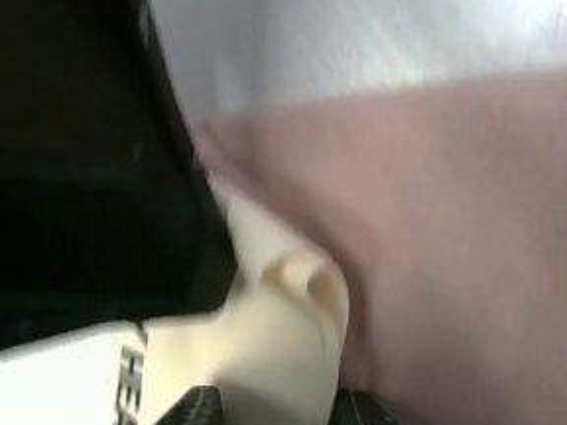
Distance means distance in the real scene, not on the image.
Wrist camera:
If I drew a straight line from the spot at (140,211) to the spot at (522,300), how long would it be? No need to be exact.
Around 6cm.
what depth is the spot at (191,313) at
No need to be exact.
Around 13cm.
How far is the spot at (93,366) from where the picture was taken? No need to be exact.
Around 18cm.
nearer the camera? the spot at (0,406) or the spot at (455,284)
The spot at (455,284).
